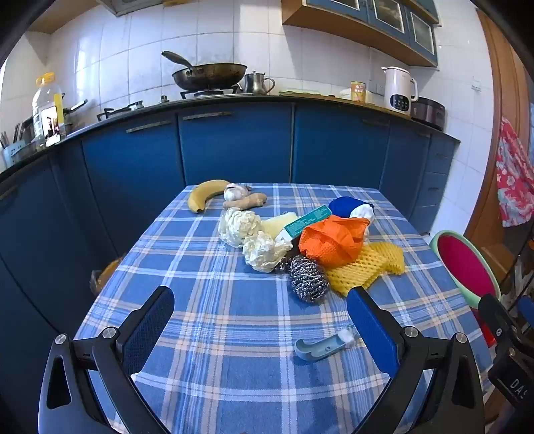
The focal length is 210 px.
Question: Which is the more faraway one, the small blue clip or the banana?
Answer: The banana.

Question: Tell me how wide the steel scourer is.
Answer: About 4.0 cm.

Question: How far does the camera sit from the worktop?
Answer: About 19.2 cm.

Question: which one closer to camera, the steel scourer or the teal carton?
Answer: The steel scourer.

